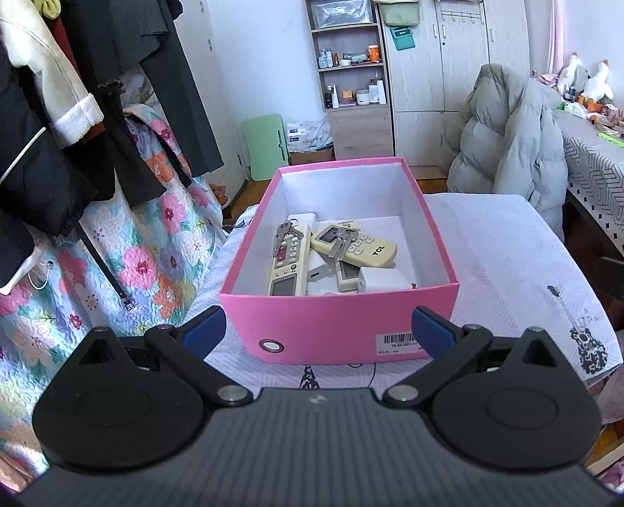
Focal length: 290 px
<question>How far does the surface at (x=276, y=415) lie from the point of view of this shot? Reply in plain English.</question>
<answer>5.4 cm, roughly.</answer>
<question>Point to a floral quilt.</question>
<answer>(x=129, y=253)</answer>
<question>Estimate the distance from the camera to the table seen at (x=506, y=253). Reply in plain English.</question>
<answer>Roughly 37.0 cm.</answer>
